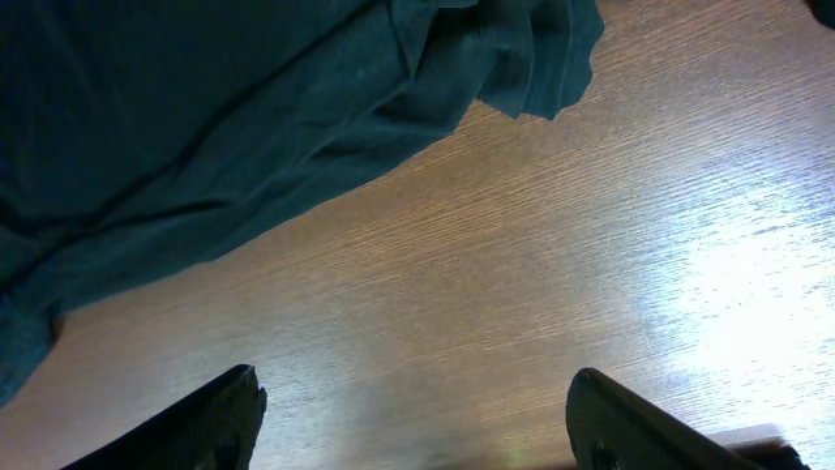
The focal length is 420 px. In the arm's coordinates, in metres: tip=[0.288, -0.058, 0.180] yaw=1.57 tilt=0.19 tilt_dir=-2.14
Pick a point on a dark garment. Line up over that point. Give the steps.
Dark garment: at (198, 116)
Going straight down, the gripper lands at: (463, 195)
Offset right in the image ≈ -0.179 m
Offset up in the image ≈ 0.047 m
Image right, in the arm's axes = (cos(yaw), sin(yaw)) = (cos(1.57), sin(1.57)) = (0.001, 1.000)
Image up, in the arm's axes = (-sin(yaw), cos(yaw)) = (-1.000, 0.001)
Move = offset right * image right + offset up * image up = -0.179 * (0.001, 1.000) + 0.047 * (-1.000, 0.001) = (-0.047, -0.179) m
Target = tip + move = (0.288, -0.058) + (-0.047, -0.179) = (0.241, -0.237) m
Length of the move = sqrt((-0.047)^2 + (-0.179)^2) = 0.185 m
Lined up before the move (within 0.02 m)? 0.185 >= 0.02, so no
